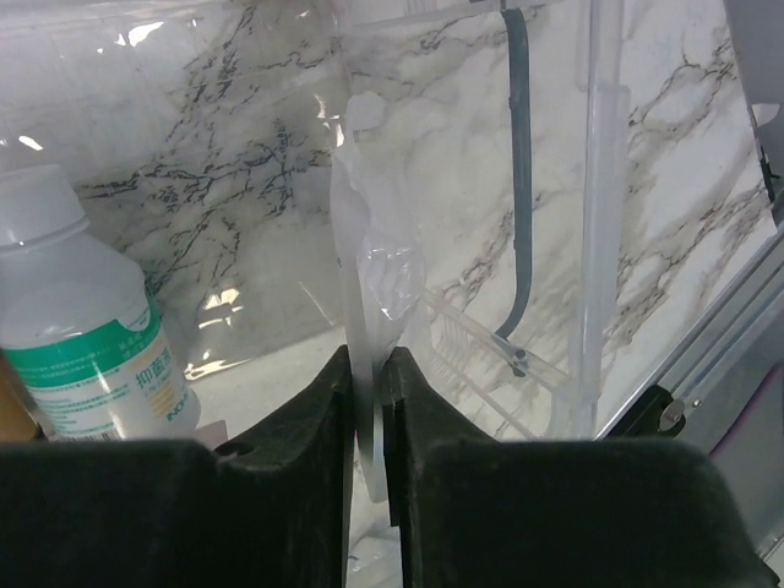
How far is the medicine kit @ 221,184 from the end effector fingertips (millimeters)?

94 millimeters.

